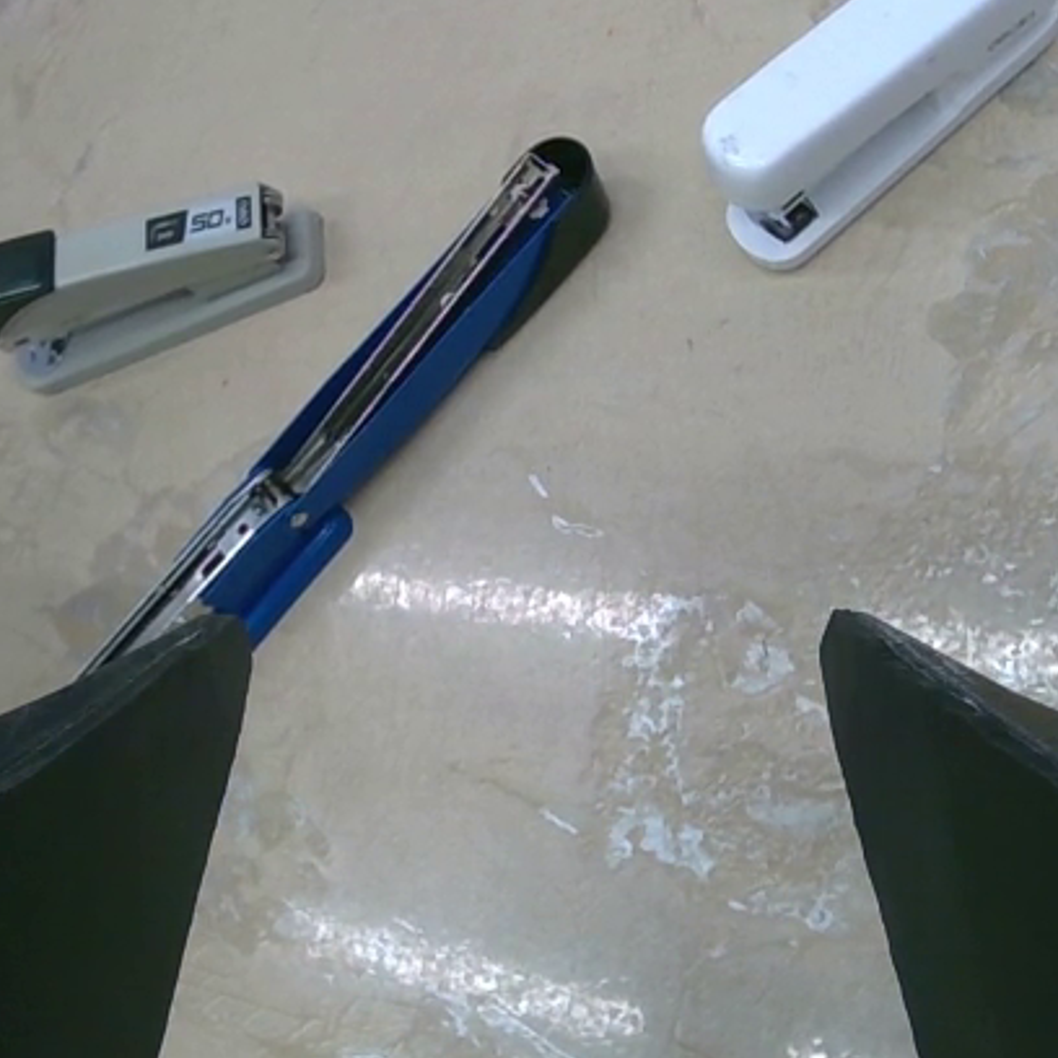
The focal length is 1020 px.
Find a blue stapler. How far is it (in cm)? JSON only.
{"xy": [273, 535], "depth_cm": 32.4}
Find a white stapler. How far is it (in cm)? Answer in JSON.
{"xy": [862, 97], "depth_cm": 25.3}
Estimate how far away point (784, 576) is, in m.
0.277
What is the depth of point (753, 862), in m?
0.263
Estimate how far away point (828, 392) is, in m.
0.284
